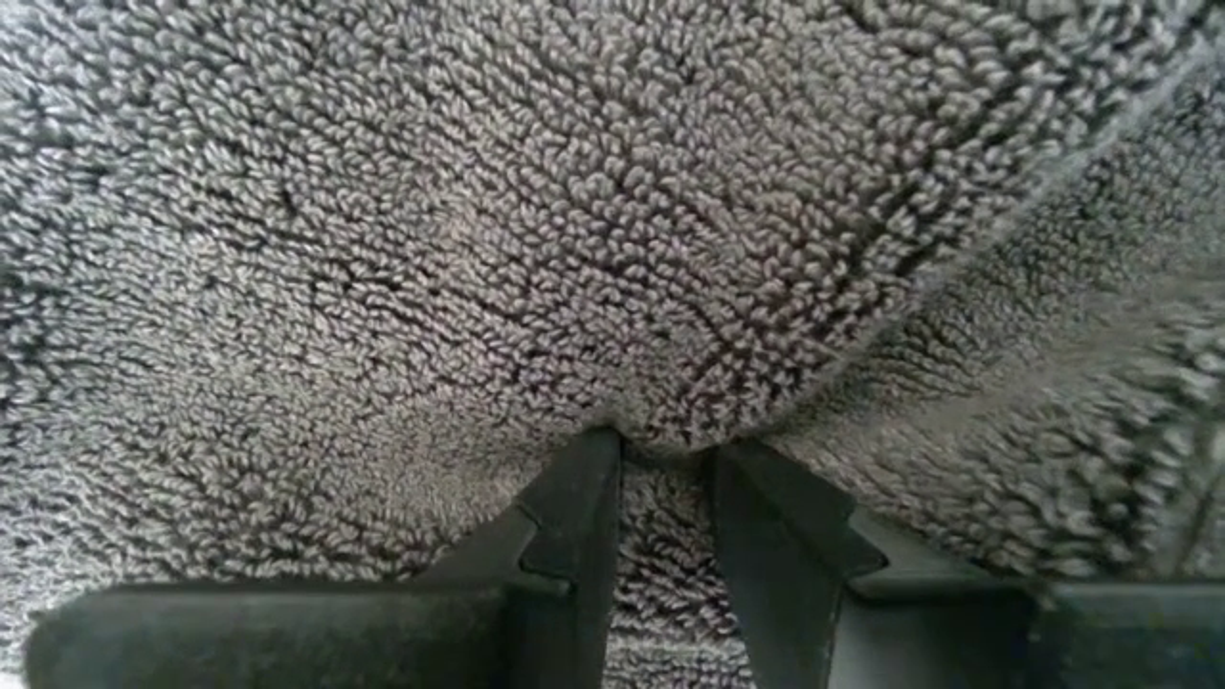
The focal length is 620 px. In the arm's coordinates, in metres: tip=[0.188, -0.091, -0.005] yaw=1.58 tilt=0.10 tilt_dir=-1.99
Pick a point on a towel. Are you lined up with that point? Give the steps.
Towel: pixel (418, 232)
Spot straight below the gripper: (668, 452)
Offset right in the image ≈ -0.040 m
Offset up in the image ≈ 0.038 m
Image right, in the arm's axes = (cos(yaw), sin(yaw)) = (cos(1.58), sin(1.58)) = (-0.009, 1.000)
Image up, in the arm's axes = (-sin(yaw), cos(yaw)) = (-1.000, -0.009)
Move = offset right × image right + offset up × image up = -0.040 × (-0.009, 1.000) + 0.038 × (-1.000, -0.009) = (-0.038, -0.040) m
Goal = tip + move = (0.188, -0.091) + (-0.038, -0.040) = (0.150, -0.131) m
Length of the move = √((-0.038)² + (-0.040)²) = 0.055 m
Lined up (within 0.02 m)? 0.055 ≥ 0.02, so no
